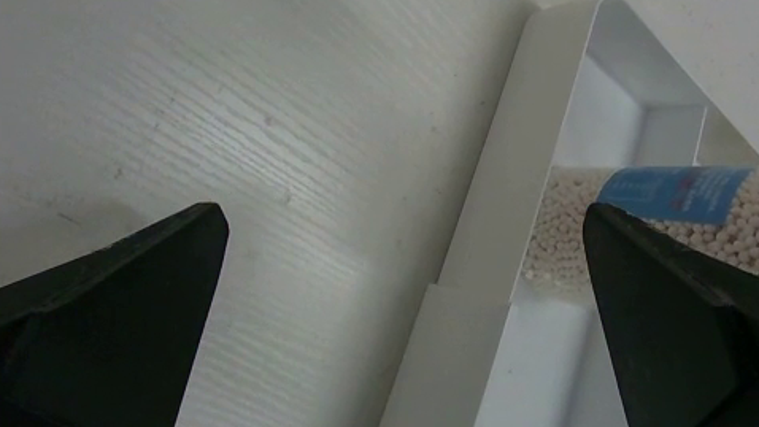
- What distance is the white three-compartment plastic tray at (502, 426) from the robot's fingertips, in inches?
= 5.8
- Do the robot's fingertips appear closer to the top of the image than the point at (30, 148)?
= no
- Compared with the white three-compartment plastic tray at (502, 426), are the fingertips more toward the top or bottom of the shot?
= top
